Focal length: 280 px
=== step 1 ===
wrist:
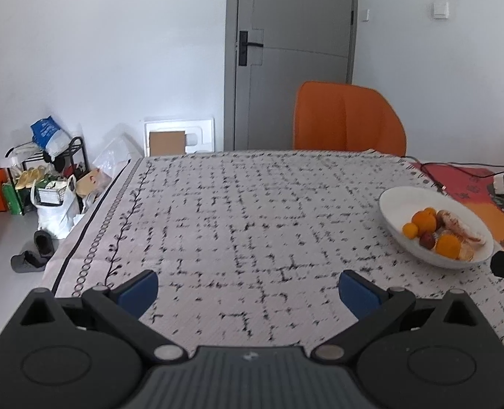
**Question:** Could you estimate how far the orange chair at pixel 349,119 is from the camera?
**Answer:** 912mm.

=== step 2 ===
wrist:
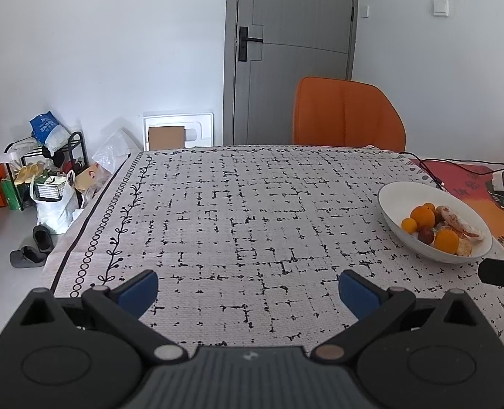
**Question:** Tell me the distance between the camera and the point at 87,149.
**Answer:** 1674mm.

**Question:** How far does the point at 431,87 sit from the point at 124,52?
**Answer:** 1732mm.

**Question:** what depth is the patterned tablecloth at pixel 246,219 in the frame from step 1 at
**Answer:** 382mm.

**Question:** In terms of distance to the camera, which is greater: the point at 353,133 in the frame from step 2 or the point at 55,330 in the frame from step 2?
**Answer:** The point at 353,133 in the frame from step 2.

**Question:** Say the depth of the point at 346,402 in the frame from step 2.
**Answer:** 42mm.

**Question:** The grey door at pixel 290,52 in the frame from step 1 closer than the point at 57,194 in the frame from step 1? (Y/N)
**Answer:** N.

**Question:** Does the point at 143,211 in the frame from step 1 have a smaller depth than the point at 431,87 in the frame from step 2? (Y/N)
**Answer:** Y.

